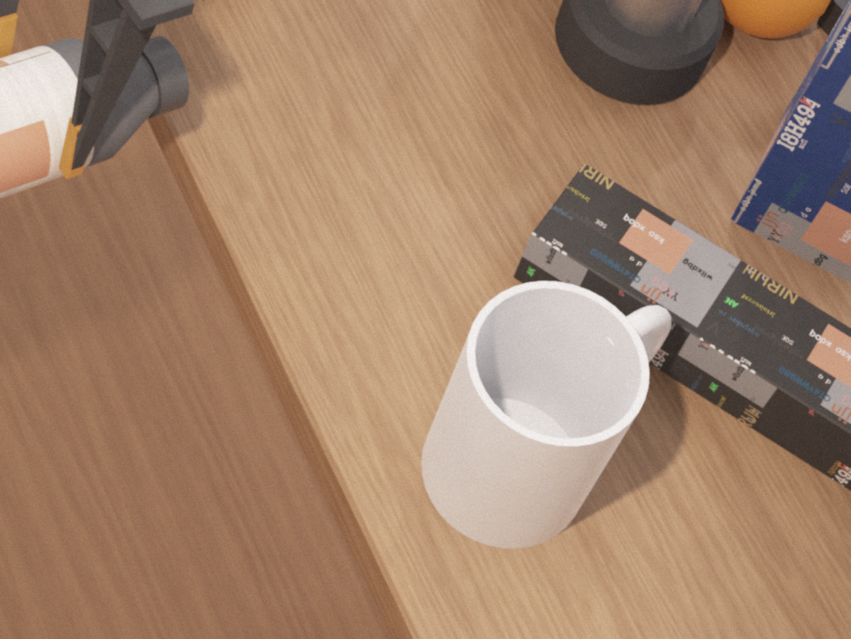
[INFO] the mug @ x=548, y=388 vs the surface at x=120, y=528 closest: mug @ x=548, y=388
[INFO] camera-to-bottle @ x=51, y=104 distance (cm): 68.5
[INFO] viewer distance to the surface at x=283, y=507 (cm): 155.1
